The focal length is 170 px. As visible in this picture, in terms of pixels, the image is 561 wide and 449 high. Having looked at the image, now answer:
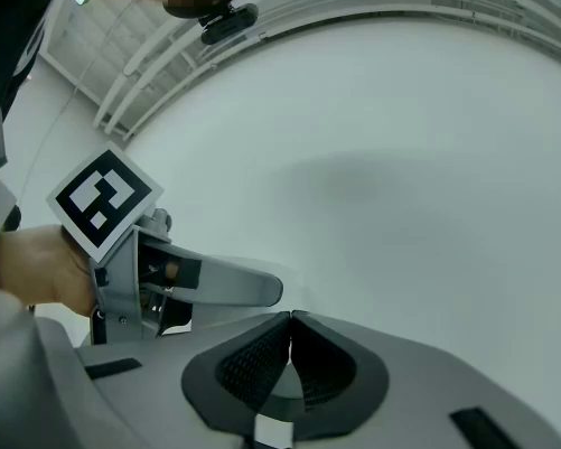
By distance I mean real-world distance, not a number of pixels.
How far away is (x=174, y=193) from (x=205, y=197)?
0.166 meters

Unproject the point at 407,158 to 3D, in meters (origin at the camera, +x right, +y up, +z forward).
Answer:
(0.185, 0.098, 0.201)

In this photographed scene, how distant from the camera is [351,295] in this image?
0.581 feet

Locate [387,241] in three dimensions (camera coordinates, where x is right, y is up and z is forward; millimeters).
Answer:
(128, -21, 179)

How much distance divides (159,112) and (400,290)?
85.16 inches

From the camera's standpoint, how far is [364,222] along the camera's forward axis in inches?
7.88

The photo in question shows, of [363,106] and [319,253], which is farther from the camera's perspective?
[363,106]

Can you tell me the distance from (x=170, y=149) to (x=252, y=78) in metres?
0.454

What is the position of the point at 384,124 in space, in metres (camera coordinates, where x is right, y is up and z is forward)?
(0.178, 0.173, 0.236)

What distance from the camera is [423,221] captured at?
0.166 m

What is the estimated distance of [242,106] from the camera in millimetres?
480

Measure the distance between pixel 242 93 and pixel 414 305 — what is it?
2.507 ft

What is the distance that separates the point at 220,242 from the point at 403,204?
0.957 feet

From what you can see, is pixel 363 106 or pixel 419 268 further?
pixel 363 106

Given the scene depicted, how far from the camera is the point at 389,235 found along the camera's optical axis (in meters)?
0.181

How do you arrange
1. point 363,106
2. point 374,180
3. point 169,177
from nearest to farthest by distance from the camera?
1. point 374,180
2. point 363,106
3. point 169,177

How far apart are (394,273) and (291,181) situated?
0.200m

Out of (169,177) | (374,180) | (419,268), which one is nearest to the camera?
(419,268)

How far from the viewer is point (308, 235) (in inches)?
8.92

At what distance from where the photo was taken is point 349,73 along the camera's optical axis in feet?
1.095

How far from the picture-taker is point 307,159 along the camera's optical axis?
27.7 centimetres

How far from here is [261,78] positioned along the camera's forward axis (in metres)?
0.534

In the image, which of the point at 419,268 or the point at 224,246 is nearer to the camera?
the point at 419,268
